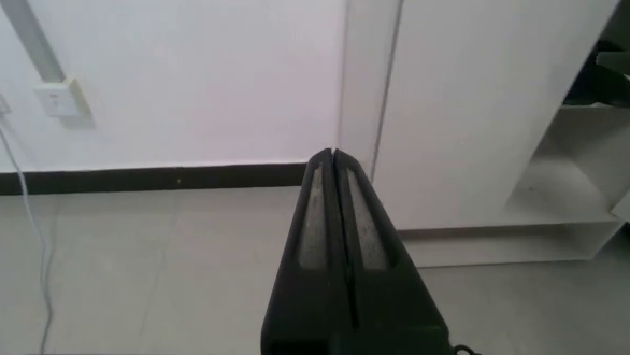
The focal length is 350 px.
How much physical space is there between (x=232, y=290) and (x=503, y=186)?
52.6cm

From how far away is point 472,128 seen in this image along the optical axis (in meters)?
0.497

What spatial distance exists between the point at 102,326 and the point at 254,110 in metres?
0.501

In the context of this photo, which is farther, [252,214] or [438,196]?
[252,214]

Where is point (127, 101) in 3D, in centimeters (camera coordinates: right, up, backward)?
(-38.0, 15.3, -68.7)

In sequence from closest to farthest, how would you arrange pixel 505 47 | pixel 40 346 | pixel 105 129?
pixel 505 47, pixel 40 346, pixel 105 129

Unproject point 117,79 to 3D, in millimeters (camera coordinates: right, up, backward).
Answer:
(-383, 191, -658)

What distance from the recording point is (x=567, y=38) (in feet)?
1.374

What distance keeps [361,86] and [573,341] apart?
2.009 feet

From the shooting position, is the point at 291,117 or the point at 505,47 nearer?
the point at 505,47

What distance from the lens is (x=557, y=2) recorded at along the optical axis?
0.393 meters

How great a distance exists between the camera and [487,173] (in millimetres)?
563

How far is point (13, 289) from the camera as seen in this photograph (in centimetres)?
65.5

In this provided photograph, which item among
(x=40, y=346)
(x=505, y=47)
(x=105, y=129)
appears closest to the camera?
(x=505, y=47)

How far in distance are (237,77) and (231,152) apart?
0.588 ft

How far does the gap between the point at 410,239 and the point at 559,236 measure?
0.354 m

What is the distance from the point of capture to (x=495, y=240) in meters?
0.778

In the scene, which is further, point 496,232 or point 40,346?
point 496,232

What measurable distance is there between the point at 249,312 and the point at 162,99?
45.3 centimetres

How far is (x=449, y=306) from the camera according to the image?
0.681 metres

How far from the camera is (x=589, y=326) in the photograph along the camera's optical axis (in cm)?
67.4

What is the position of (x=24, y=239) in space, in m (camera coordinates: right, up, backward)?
(-0.631, -0.134, -0.726)

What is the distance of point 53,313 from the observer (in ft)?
2.063
